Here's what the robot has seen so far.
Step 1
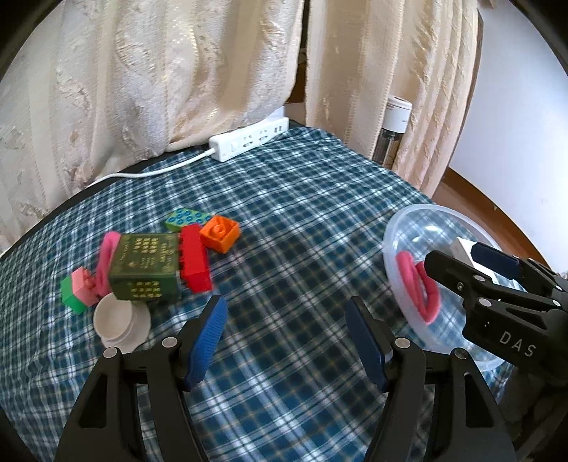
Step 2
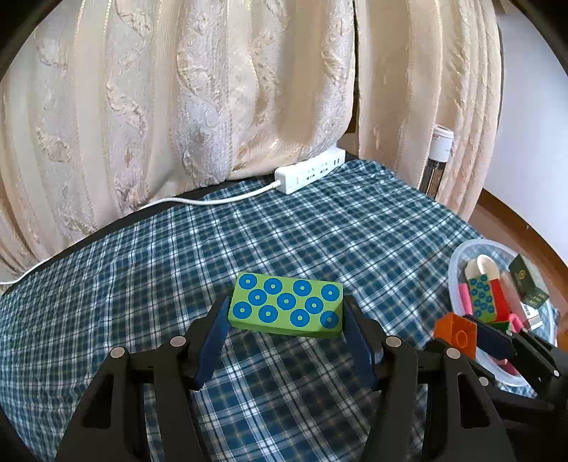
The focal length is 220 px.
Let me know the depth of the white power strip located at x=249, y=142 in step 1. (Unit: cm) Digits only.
38.2
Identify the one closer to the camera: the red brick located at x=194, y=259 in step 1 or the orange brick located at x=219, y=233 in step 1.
red brick
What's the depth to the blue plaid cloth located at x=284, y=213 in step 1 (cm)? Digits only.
27.1
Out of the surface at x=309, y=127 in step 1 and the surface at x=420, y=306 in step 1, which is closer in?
surface at x=420, y=306 in step 1
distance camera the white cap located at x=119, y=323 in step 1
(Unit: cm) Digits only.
14.1
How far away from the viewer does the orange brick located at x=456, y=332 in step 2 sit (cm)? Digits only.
10.2
